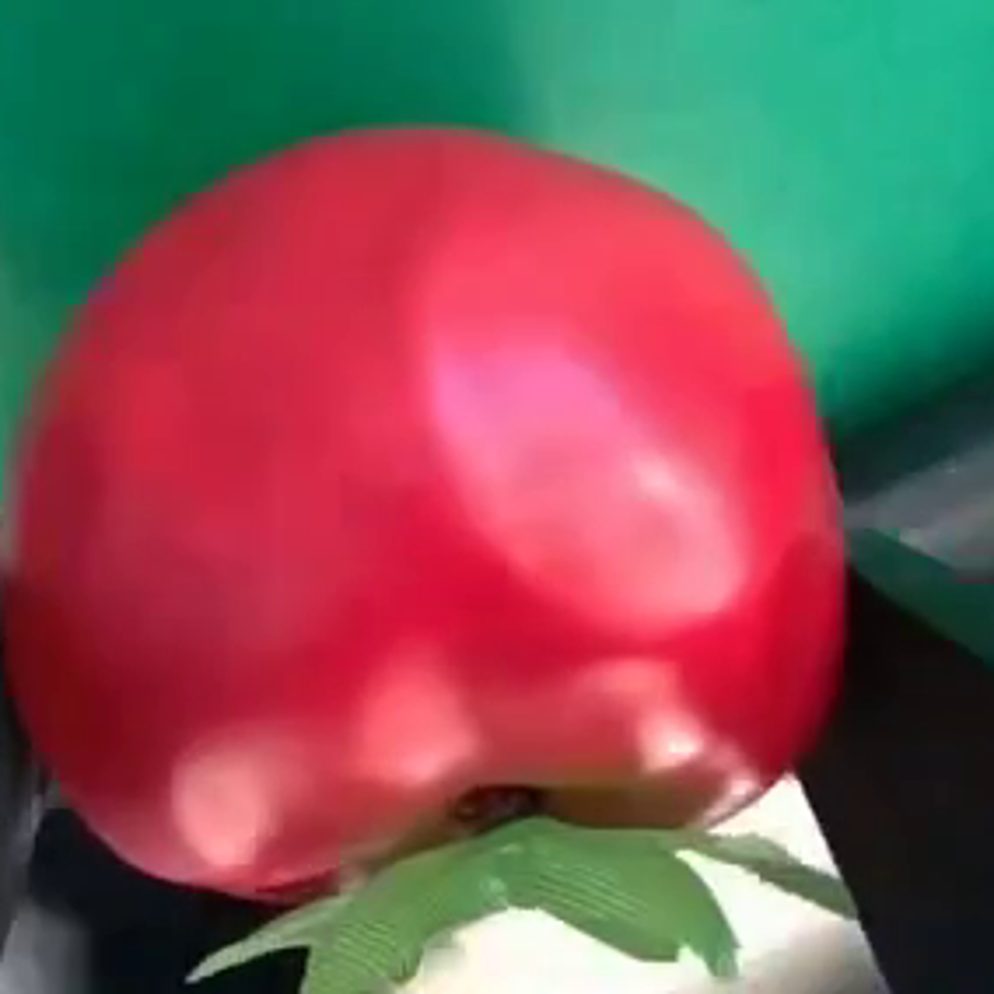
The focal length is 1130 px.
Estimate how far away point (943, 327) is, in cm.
16.8
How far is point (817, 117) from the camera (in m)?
0.140
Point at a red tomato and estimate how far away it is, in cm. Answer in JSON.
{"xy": [421, 547], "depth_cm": 7.3}
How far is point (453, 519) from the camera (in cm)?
7.3
